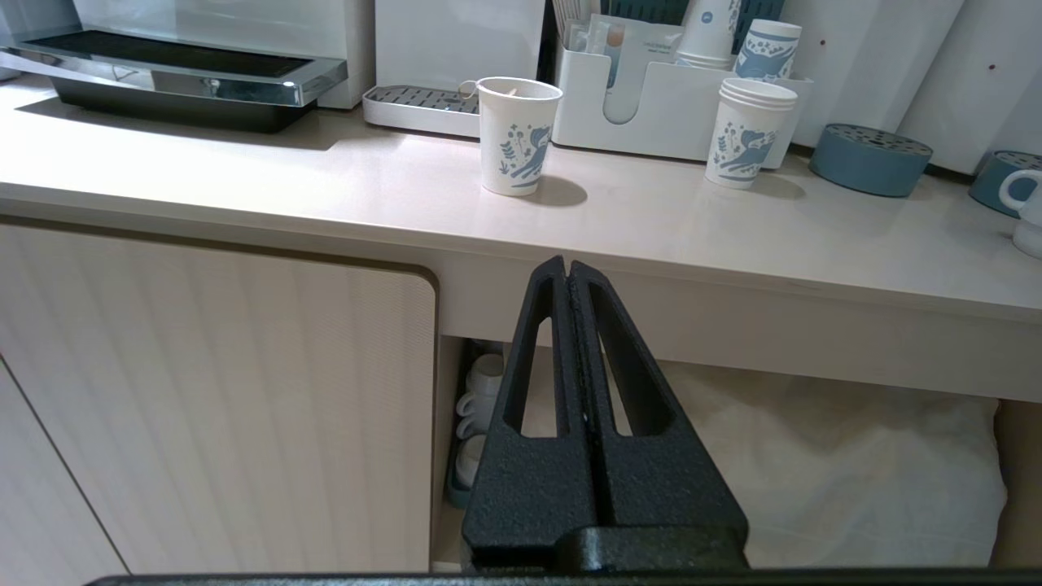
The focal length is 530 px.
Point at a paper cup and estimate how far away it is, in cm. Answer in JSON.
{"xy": [515, 100], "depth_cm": 42.7}
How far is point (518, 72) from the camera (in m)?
0.636
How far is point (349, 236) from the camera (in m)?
0.413
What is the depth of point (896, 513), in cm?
69.9
